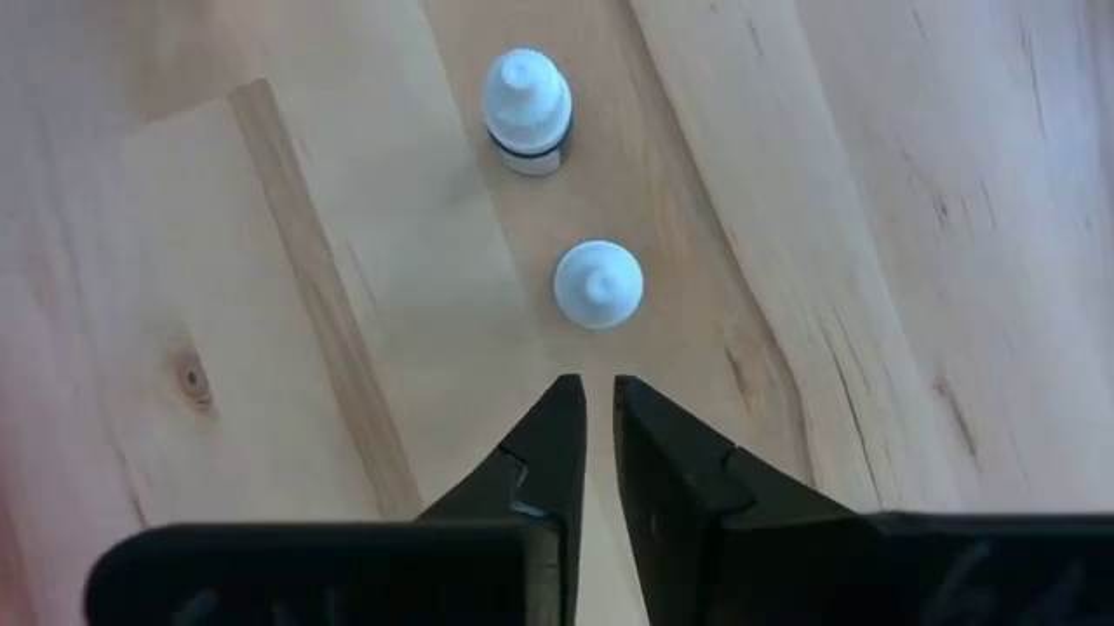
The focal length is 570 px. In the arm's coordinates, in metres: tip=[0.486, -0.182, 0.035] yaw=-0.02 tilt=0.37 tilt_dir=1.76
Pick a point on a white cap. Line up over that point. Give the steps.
White cap: pixel (597, 277)
Spot straight below the gripper: (606, 384)
Offset right in the picture: about -0.002 m
Offset up in the picture: about 0.027 m
Picture right, in the arm's axes = (cos(yaw), sin(yaw)) = (cos(-0.02), sin(-0.02)) = (1.000, -0.020)
Picture up, in the arm's axes = (-sin(yaw), cos(yaw)) = (0.020, 1.000)
Move = offset right * picture right + offset up * picture up = -0.002 * (1.000, -0.020) + 0.027 * (0.020, 1.000) = (-0.001, 0.027) m
Target = tip + move = (0.486, -0.182) + (-0.001, 0.027) = (0.485, -0.155) m
Distance to move = sqrt((-0.001)^2 + 0.027^2) = 0.027 m
Lined up already (within 0.02 m)? 0.027 >= 0.02, so no
